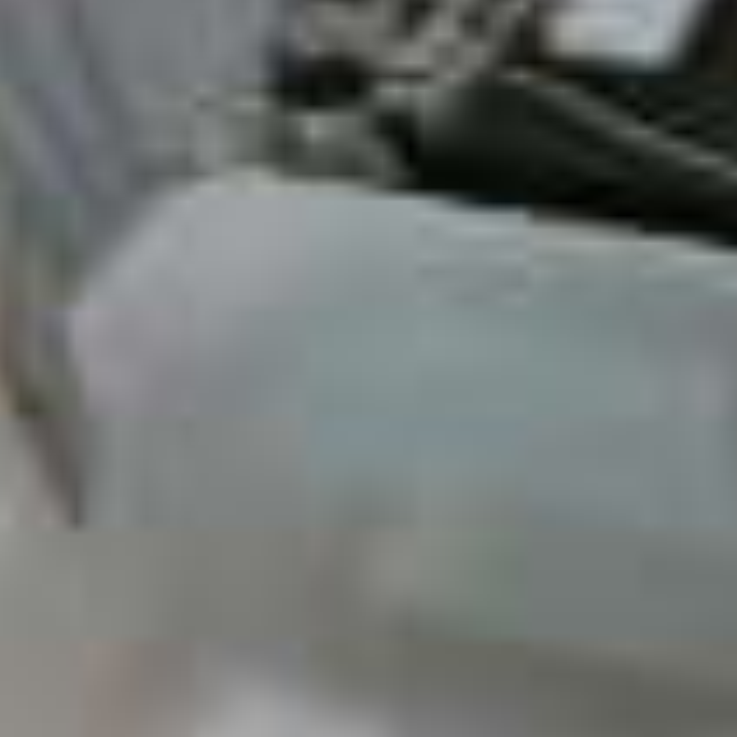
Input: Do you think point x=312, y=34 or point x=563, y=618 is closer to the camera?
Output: Point x=563, y=618 is in front.
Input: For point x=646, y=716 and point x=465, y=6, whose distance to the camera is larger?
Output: I'd go with point x=465, y=6.
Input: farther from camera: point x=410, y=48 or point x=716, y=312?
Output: Point x=410, y=48 is the farther one.
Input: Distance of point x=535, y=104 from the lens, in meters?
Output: Its depth is about 1.147 m.
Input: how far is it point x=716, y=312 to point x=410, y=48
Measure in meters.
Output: roughly 0.853 m
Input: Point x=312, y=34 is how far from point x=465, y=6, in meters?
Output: Approximately 0.125 m.
